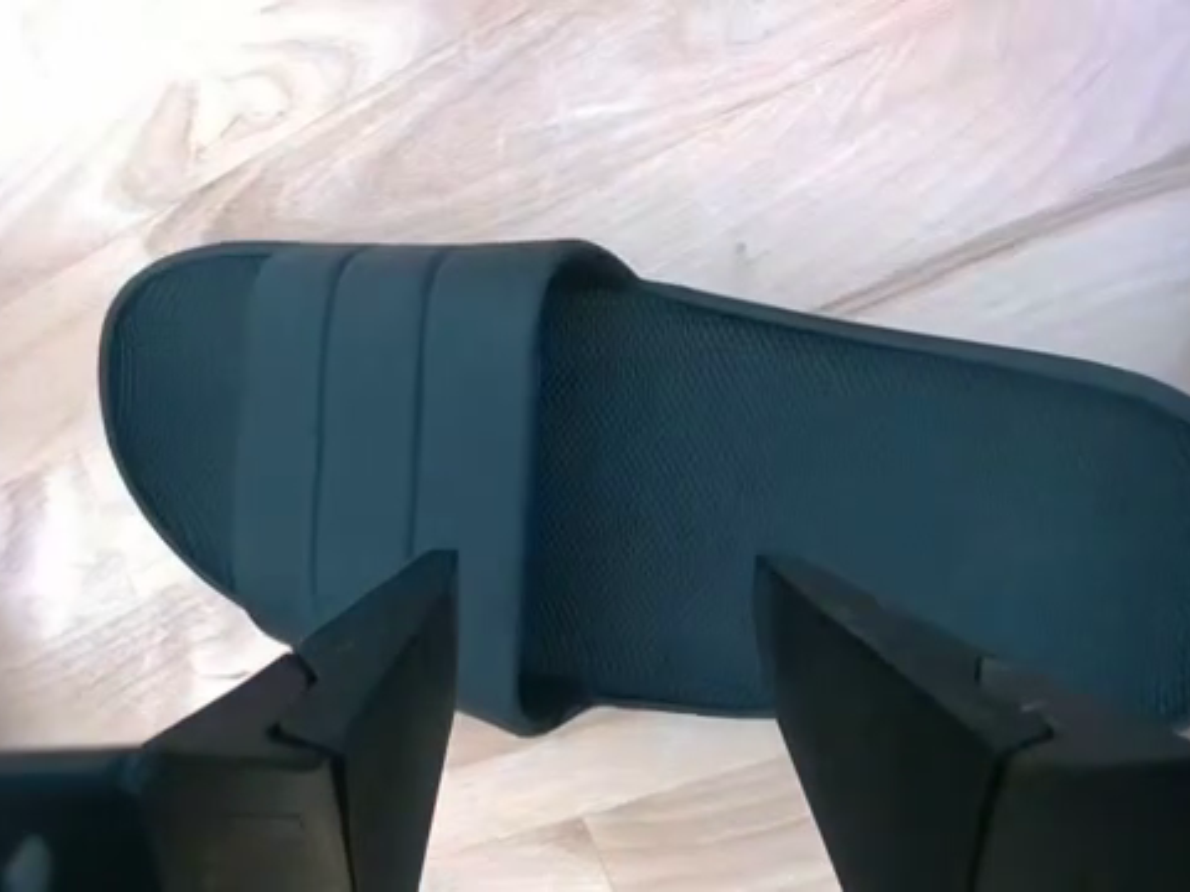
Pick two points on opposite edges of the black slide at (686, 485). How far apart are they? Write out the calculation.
Actual size ≈ 9.4 cm
Edge pixels: (685, 290), (688, 711)
Size in the image = √((688 - 685)² + (711 - 290)²) = 421 px
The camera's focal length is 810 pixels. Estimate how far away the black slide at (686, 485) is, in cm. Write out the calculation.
Distance = focal length · actual size / size in the image = 810 · 9.4 / 421 = 18.1 cm
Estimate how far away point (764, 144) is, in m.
0.176
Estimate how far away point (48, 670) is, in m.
0.237
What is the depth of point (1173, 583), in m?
0.155
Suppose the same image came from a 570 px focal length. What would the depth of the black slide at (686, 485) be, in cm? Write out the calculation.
Distance = focal length · actual size / size in the image = 570 · 9.4 / 421 = 12.7 cm
